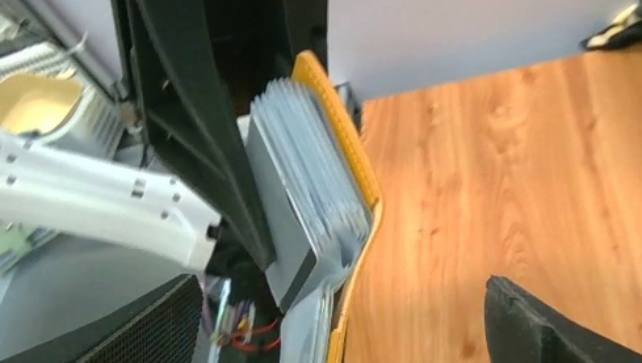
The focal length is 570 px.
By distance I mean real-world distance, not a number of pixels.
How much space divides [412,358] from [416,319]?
38 millimetres

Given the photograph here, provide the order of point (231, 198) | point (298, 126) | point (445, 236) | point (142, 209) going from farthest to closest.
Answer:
1. point (445, 236)
2. point (142, 209)
3. point (231, 198)
4. point (298, 126)

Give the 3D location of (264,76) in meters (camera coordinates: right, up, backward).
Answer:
(-0.023, 0.043, -0.240)

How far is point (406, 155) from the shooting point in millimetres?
641

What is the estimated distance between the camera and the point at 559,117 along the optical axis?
23.23 inches

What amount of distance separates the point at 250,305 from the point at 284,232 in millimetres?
417

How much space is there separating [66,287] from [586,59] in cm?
68.1

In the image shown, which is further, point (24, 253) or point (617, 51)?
point (24, 253)

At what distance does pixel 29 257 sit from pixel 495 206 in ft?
2.028

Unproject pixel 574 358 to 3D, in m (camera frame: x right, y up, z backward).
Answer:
(0.040, -0.028, -0.085)

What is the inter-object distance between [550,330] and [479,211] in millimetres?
473

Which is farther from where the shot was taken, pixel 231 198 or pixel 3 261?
pixel 3 261

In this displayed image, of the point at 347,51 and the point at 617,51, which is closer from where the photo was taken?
the point at 617,51

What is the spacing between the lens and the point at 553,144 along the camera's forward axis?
57.0cm

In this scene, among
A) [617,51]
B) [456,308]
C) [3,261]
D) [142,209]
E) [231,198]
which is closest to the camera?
[231,198]

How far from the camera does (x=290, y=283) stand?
0.183 m

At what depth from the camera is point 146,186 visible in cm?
46.1

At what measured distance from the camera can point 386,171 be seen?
63.7cm

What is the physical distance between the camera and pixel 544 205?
531 mm

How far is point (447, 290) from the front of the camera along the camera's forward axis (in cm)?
51.5

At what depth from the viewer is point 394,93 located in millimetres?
760

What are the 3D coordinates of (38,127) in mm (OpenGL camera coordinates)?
(-391, 74, -821)

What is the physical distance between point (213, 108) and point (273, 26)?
43 mm
